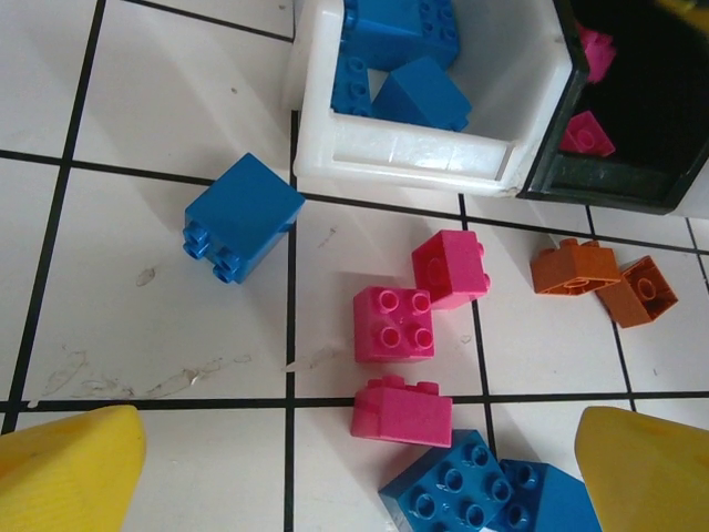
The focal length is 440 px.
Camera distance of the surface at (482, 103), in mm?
246 millimeters.
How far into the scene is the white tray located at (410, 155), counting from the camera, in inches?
8.1 inches.
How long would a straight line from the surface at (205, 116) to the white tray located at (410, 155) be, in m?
0.103 meters.
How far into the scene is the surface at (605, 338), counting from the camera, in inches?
10.2 inches.
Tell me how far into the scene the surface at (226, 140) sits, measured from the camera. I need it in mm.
217 millimeters.
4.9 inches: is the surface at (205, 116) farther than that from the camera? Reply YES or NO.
YES.
